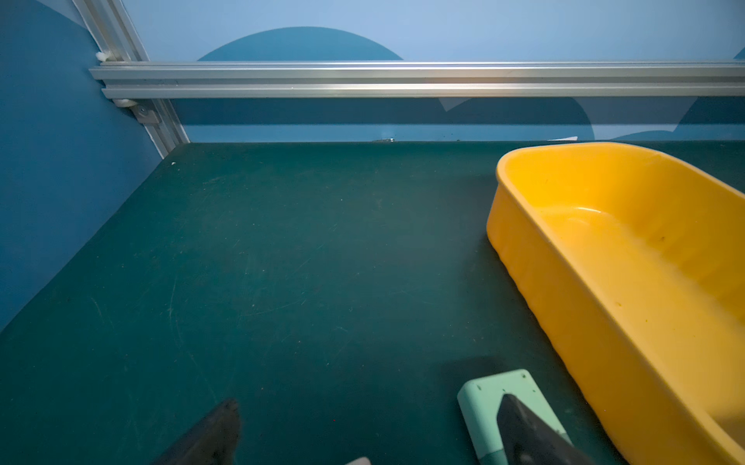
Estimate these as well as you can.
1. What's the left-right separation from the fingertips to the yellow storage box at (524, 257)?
Right: 11.8 centimetres.
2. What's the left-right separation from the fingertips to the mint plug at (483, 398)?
Right: 6.3 centimetres.
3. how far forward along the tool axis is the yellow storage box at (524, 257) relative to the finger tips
11.0 centimetres.
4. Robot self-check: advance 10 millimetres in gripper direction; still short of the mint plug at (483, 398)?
Yes.
